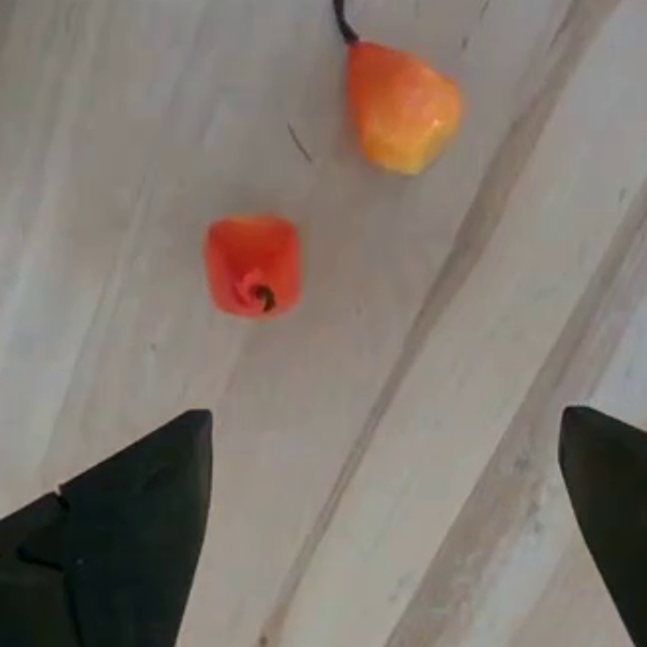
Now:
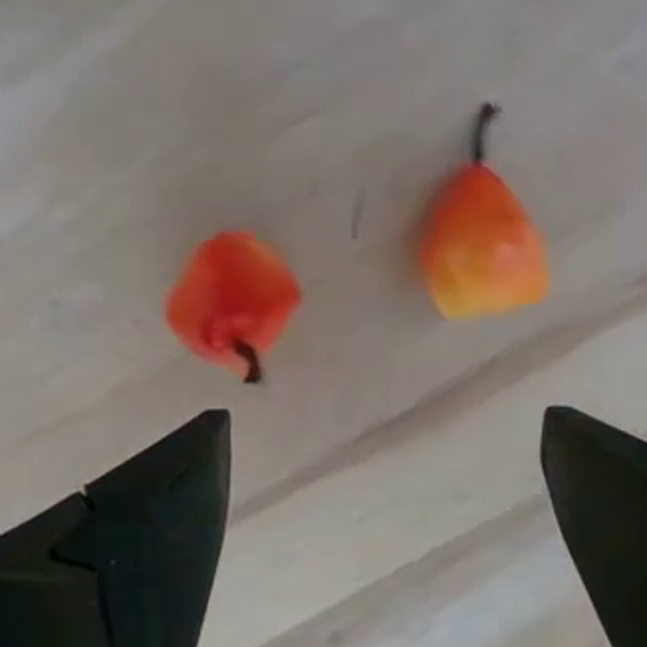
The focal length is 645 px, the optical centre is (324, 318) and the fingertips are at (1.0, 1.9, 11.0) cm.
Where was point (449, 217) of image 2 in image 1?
[358, 97]
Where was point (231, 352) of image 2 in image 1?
[263, 298]
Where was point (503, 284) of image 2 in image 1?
[425, 120]
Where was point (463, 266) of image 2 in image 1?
[386, 131]
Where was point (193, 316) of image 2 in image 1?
[225, 290]
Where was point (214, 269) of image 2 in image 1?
[219, 251]
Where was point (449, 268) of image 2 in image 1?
[379, 139]
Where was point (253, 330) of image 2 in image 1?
[267, 275]
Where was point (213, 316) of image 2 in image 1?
[235, 283]
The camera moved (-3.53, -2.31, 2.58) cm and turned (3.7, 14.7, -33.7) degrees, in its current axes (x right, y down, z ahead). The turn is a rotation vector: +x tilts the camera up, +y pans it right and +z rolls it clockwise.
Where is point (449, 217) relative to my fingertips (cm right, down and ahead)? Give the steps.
In image 1: (358, 97)
Lens distortion: small
Corrected for the turn = (358, 97) rotated by (-3.7, -14.7, 33.7) degrees = (305, 149)
Disparity in x = 305 - 449 = -144 px
Pixels from centre = 305 - 324 = -19 px
Depth = (focal length * move right - pixels from centre * move ahead) / disparity = (645 * (-3.53) - (-19) * 2.58) / (-144) = (-2276.85 - (-49.02)) / (-144) = -2227.83 / (-144) = 15.5 cm
Right of the camera = (x - centre x) * depth / focal length = (449 - 324) * 15.5 / 645 = 3.0 cm
Down from the camera = (y - centre y) * depth / focal length = (217 - 318) * 15.5 / 645 = -2.4 cm
From the fingertips = (right, down, depth) - fingertips = (3.0, -2.4, 15.5) - (1.0, 1.9, 11.0) = (2.0, -4.3, 4.5) cm
Between the fingers? no
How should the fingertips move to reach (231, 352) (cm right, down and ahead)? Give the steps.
In image 1: (263, 298)
Lens distortion: small
Corrected for the turn = (263, 298) rotated by (-3.7, -14.7, 33.7) degrees = (109, 256)
Disparity in x = 109 - 231 = -122 px
Pixels from centre = 109 - 324 = -215 px
Depth = (focal length * move right - pixels from centre * move ahead) / disparity = (645 * (-3.53) - (-215) * 2.58) / (-122) = (-2276.85 - (-554.7)) / (-122) = -1722.15 / (-122) = 14.1 cm
Right of the camera = (x - centre x) * depth / focal length = (231 - 324) * 14.1 / 645 = -2.0 cm
Down from the camera = (y - centre y) * depth / focal length = (352 - 318) * 14.1 / 645 = 0.7 cm
From the fingertips = (right, down, depth) - fingertips = (-2.0, 0.7, 14.1) - (1.0, 1.9, 11.0) = (-3.0, -1.2, 3.1) cm
Between the fingers? no
